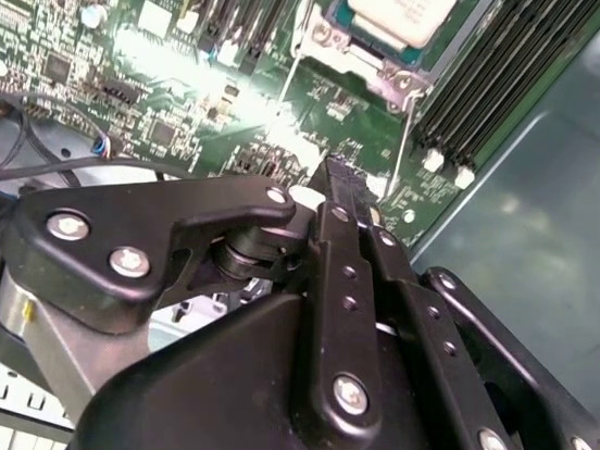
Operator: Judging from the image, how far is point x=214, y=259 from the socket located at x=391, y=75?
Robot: 0.143 metres
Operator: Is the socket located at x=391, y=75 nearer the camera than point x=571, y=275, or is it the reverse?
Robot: point x=571, y=275
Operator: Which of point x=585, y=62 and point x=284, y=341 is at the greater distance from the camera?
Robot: point x=585, y=62
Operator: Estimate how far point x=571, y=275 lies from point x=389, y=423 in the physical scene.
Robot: 0.128 metres
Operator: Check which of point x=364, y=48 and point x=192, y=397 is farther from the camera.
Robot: point x=364, y=48
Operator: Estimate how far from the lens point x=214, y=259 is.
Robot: 0.111 metres
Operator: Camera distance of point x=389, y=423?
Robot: 0.071 metres
